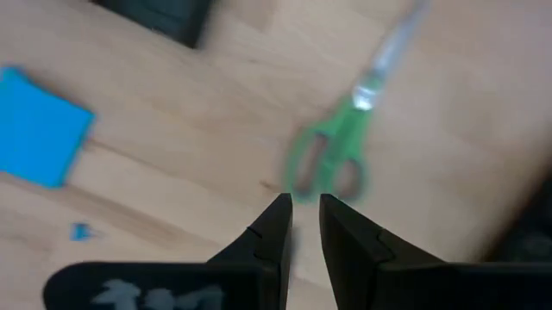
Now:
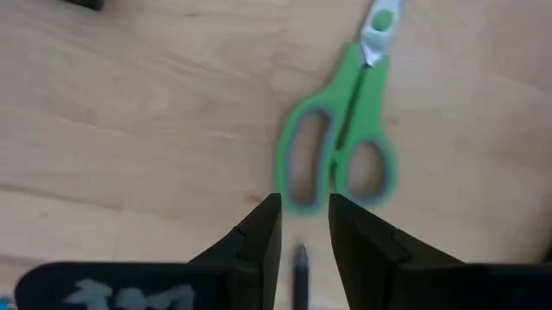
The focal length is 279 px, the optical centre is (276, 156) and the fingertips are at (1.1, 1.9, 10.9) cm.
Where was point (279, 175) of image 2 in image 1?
[288, 174]
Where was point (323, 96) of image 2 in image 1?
[324, 124]
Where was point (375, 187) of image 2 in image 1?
[353, 192]
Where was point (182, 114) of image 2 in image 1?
[231, 120]
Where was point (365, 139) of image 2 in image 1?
[350, 158]
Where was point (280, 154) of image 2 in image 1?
[290, 159]
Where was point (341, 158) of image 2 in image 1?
[332, 168]
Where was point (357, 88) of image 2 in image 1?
[348, 123]
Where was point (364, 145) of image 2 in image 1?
[349, 161]
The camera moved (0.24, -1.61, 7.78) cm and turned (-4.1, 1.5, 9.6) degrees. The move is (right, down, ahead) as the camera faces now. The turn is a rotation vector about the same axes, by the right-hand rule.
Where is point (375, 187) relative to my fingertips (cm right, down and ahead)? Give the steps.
Match in image 1: (353, 192)
Lens distortion: small
With the camera's turn undone = (353, 192) rotated by (4.1, -1.5, -9.6) degrees = (348, 159)
Parallax in y = 159 - 187 = -28 px
Pixels from centre = 159 - 156 = 3 px
Depth = (focal length * move down - pixels from centre * move ahead) / parallax = (279 * (-1.61) - 3 * 7.78) / (-28) = (-449.19 - 23.34) / (-28) = -472.53 / (-28) = 16.9 cm
Right of the camera = (x - centre x) * depth / focal length = (375 - 276) * 16.9 / 279 = 6.0 cm
Down from the camera = (y - centre y) * depth / focal length = (187 - 156) * 16.9 / 279 = 1.9 cm
Offset = (right, down, depth) - fingertips = (6.0, 1.9, 16.9) - (1.1, 1.9, 10.9) = (4.9, 0.0, 6.0) cm
Between the fingers? no
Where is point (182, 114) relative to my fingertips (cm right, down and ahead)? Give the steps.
Match in image 1: (231, 120)
Lens distortion: small
With the camera's turn undone = (231, 120) rotated by (4.1, -1.5, -9.6) degrees = (216, 108)
Parallax in x = 216 - 182 = 34 px
Pixels from centre = 216 - 276 = -60 px
Depth = (focal length * move right - pixels from centre * move ahead) / parallax = (279 * 0.24 - (-60) * 7.78) / 34 = (66.96 - (-466.8)) / 34 = 533.76 / 34 = 15.7 cm
Right of the camera = (x - centre x) * depth / focal length = (182 - 276) * 15.7 / 279 = -5.3 cm
Down from the camera = (y - centre y) * depth / focal length = (114 - 156) * 15.7 / 279 = -2.4 cm
Offset = (right, down, depth) - fingertips = (-5.3, -2.4, 15.7) - (1.1, 1.9, 10.9) = (-6.4, -4.3, 4.8) cm
Between the fingers? no
